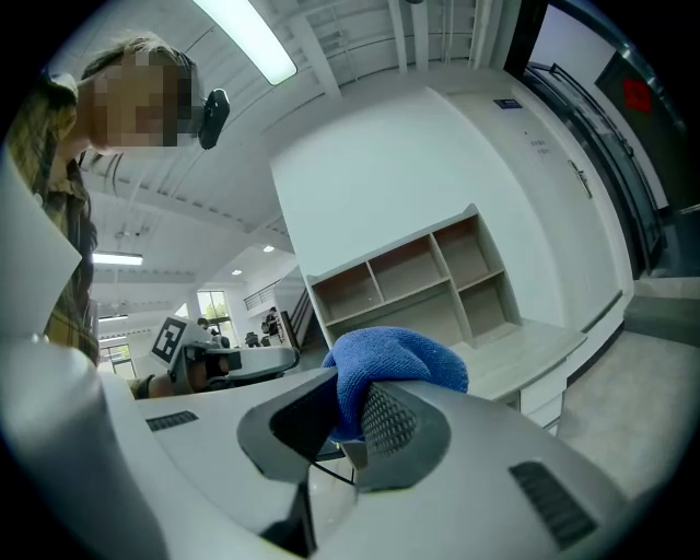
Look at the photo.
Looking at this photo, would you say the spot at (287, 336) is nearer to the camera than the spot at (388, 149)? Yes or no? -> no
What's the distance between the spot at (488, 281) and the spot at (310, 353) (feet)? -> 14.5 ft
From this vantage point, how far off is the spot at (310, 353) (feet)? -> 13.9 ft
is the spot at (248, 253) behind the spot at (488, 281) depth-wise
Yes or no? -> yes
